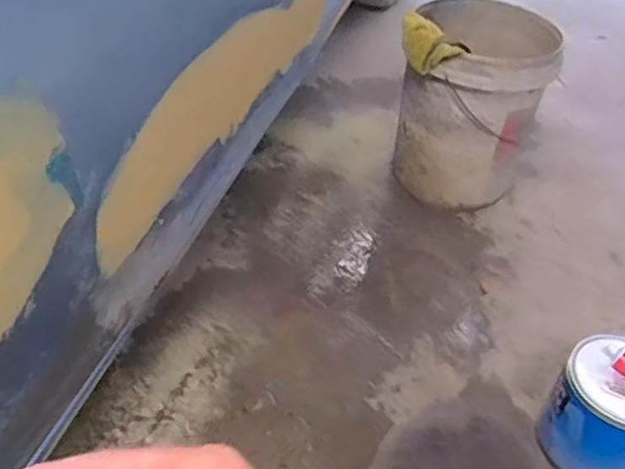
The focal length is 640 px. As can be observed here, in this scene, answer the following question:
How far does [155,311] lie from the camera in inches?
44.19

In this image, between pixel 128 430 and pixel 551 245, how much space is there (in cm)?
92.5

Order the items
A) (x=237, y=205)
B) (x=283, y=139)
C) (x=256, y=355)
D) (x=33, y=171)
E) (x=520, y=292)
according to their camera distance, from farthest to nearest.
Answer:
(x=283, y=139), (x=237, y=205), (x=520, y=292), (x=256, y=355), (x=33, y=171)

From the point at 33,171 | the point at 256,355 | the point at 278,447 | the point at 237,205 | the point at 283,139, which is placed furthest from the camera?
the point at 283,139

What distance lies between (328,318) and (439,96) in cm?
48.5

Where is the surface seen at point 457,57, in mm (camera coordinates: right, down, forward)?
(267, -326, 1174)

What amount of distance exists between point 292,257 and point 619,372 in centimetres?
63.2

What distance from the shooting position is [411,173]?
1.40 metres

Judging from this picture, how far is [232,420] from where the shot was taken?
98.5 centimetres

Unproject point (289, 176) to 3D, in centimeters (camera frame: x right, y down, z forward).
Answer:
(-5.2, -13.0, 144.0)

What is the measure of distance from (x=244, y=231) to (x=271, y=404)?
0.41m

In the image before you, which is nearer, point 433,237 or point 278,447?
point 278,447

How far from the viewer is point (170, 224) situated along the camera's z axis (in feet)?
2.55

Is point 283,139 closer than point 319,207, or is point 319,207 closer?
point 319,207

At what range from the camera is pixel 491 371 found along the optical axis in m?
1.08

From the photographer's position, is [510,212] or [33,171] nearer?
[33,171]

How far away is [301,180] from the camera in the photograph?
4.746 feet

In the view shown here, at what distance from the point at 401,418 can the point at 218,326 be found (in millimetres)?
351

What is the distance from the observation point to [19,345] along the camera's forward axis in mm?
520

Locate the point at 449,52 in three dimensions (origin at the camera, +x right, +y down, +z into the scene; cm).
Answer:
(25.3, -33.5, 117.4)

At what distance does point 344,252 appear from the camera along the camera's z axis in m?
1.29

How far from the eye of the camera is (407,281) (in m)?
1.22

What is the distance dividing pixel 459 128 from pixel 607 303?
43.3 centimetres
